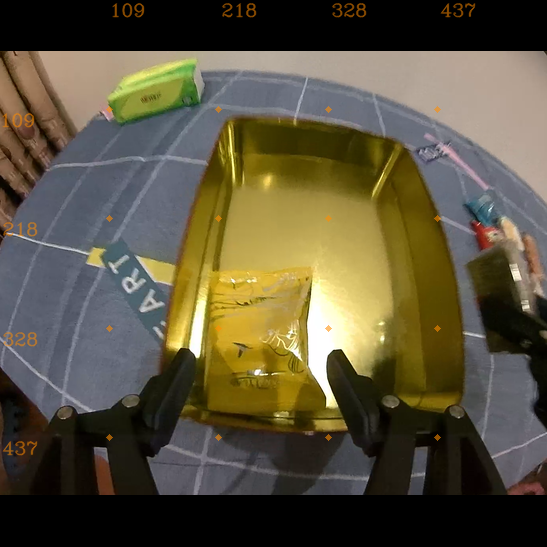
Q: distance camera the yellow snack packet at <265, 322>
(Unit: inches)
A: 5.8 inches.
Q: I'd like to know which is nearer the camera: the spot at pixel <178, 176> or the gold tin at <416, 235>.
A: The gold tin at <416, 235>.
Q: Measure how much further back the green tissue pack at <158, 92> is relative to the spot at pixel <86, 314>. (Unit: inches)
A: 3.5 inches.
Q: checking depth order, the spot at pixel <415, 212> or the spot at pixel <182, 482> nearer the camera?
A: The spot at pixel <182, 482>.
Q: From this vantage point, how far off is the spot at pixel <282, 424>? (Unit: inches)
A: 4.4 inches.
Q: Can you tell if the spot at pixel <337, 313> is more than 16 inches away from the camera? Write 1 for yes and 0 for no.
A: 0
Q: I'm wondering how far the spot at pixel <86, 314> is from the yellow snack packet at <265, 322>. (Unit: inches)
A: 5.8 inches.
